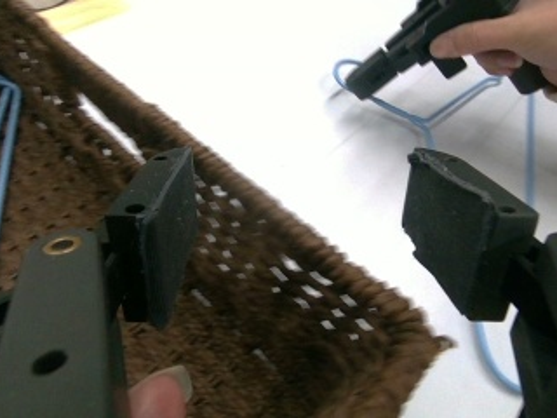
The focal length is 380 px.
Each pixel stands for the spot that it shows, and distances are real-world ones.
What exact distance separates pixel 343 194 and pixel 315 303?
167mm

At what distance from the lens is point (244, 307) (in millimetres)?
195

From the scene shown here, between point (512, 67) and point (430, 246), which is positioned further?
point (512, 67)

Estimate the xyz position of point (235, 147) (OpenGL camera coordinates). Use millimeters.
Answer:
(-36, 52, -317)

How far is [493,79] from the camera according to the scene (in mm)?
422

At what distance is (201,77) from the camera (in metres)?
0.369

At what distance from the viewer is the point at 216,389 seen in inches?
7.92

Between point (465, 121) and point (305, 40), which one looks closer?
point (465, 121)

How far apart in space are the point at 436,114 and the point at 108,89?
0.309m

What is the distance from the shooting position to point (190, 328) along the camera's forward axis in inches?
8.63

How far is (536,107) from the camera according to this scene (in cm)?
39.9

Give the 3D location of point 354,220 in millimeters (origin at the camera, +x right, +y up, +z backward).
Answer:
(57, -8, -284)

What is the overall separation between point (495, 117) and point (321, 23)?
226mm

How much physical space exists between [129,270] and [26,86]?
0.275m

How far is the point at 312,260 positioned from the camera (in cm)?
13.0

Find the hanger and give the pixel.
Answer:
[425, 121]

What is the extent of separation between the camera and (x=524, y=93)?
0.305 m

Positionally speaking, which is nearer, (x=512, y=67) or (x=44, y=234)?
(x=44, y=234)
